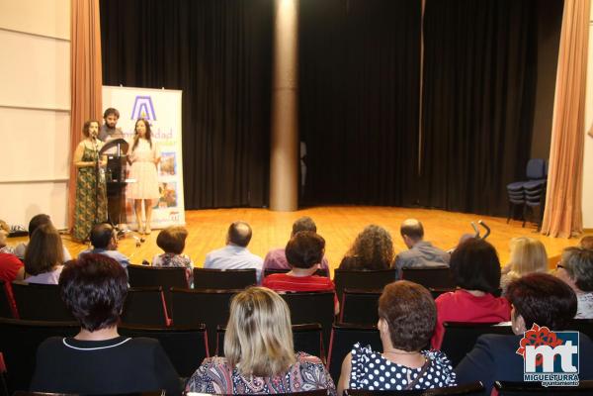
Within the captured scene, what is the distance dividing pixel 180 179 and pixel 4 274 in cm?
498

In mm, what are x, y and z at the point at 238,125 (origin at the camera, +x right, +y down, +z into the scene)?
(-1175, -1476, 11500)

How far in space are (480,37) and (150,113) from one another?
20.3 ft

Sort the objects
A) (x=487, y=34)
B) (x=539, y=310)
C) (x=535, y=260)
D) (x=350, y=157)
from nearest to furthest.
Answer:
(x=539, y=310), (x=535, y=260), (x=487, y=34), (x=350, y=157)

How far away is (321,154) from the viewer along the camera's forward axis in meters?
12.3

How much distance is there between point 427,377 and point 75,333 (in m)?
1.32

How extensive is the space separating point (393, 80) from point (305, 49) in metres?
1.99

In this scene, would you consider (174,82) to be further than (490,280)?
Yes

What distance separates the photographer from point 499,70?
33.0ft

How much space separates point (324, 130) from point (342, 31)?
6.94ft

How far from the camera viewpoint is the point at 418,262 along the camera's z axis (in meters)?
4.02

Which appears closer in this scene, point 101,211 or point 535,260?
point 535,260

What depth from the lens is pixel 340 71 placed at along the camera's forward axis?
1211cm

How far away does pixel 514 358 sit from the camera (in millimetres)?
1802

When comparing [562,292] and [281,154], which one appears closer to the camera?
[562,292]

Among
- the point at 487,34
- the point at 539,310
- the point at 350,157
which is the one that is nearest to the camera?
the point at 539,310

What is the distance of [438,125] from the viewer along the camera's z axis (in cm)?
1151

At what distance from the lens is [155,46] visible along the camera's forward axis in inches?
403

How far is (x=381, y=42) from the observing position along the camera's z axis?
1203 cm

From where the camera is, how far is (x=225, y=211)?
11.1m

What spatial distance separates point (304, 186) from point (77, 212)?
19.6ft

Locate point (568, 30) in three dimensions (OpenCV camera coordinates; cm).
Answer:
(381, -234, 792)

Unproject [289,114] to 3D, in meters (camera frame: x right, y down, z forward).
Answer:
(-0.14, -1.62, 10.98)
